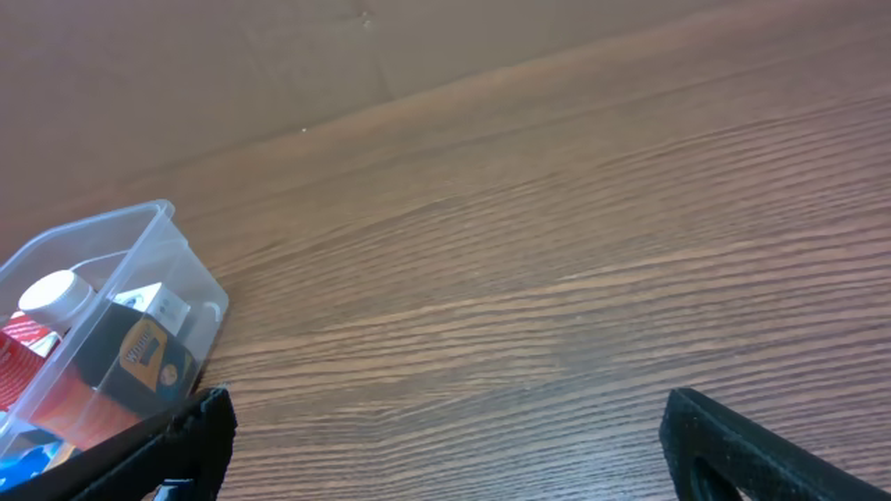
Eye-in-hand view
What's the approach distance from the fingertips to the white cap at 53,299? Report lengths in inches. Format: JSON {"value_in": 5.5}
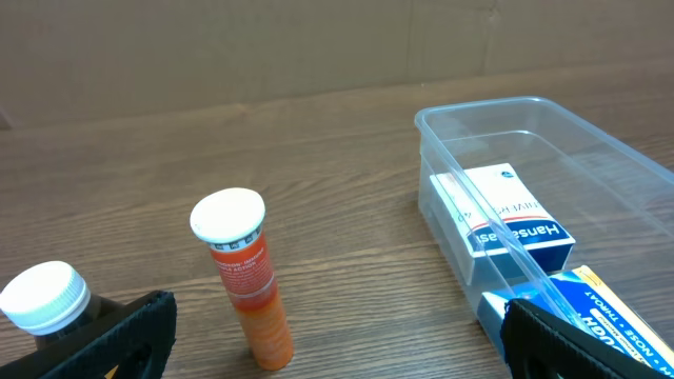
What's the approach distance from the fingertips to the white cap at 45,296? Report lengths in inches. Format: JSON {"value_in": 1.9}
